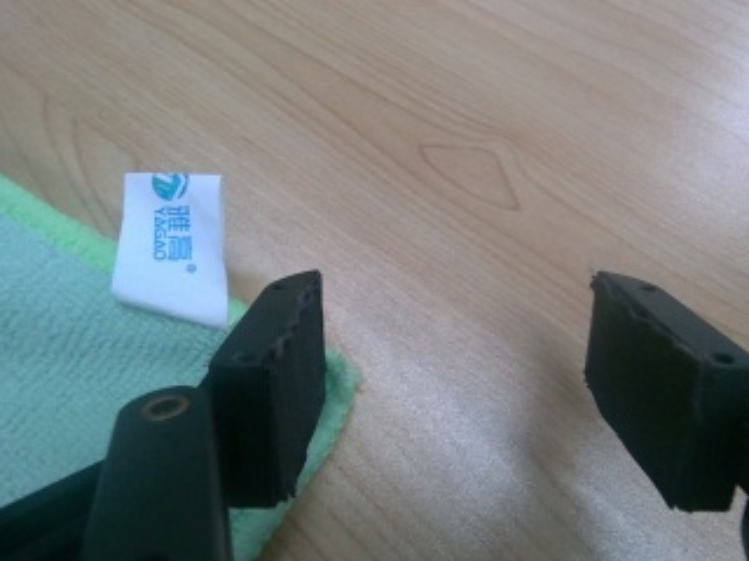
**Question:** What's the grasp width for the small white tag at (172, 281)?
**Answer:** 0.022 metres.

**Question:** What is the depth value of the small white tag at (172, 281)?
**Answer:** 0.109 metres.

